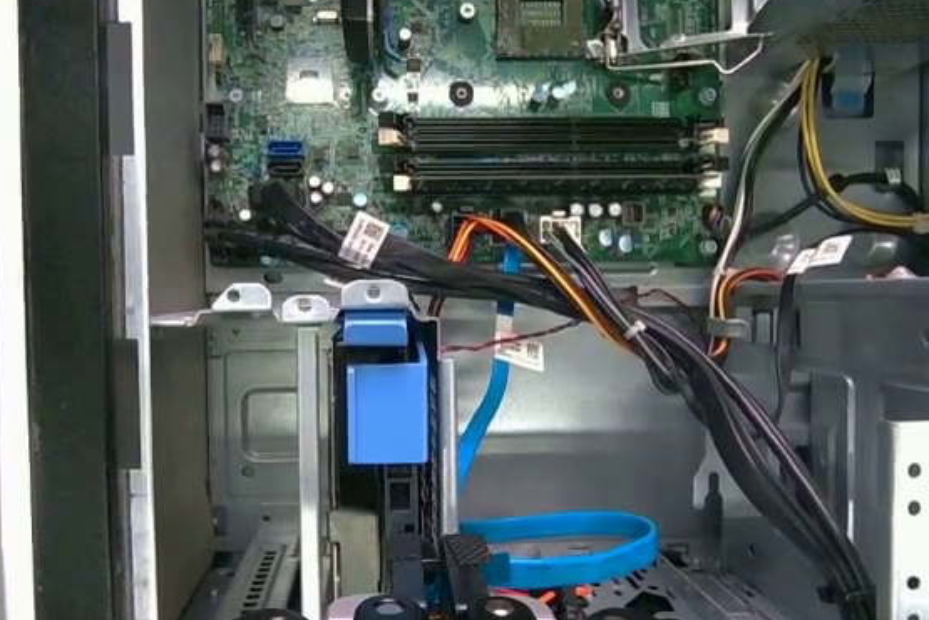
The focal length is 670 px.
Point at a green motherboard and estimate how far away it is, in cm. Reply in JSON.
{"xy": [487, 12], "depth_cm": 31.3}
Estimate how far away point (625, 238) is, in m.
0.308
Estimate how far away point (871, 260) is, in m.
0.321
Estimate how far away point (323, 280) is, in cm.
32.3
